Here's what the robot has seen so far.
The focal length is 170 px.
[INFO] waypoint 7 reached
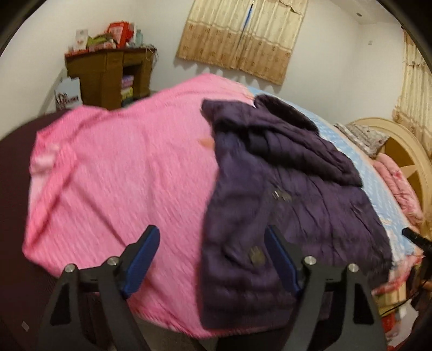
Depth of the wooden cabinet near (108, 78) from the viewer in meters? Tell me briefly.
The camera is 1.020m from the wooden cabinet near (108, 78).
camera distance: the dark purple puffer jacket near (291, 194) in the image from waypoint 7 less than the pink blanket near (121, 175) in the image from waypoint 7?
nope
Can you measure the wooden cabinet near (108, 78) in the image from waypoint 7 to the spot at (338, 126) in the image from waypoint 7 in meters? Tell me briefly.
approx 2.221m
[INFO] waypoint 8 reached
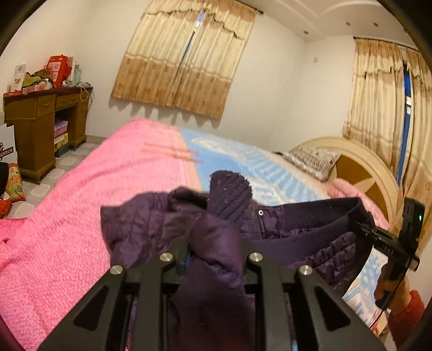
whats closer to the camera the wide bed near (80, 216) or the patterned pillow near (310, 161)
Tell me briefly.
Closer: the wide bed
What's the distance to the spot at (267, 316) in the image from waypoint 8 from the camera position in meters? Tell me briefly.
I'd estimate 0.043m.
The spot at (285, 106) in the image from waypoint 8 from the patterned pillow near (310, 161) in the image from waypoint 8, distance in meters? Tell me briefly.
My estimate is 1.187m.
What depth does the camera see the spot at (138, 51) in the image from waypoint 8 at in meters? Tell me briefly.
The camera is 1.324m from the spot at (138, 51) in the image from waypoint 8.
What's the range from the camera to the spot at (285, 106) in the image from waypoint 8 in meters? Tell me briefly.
It's 2.169m away.
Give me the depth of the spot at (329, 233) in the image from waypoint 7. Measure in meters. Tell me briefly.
Looks like 0.180m.
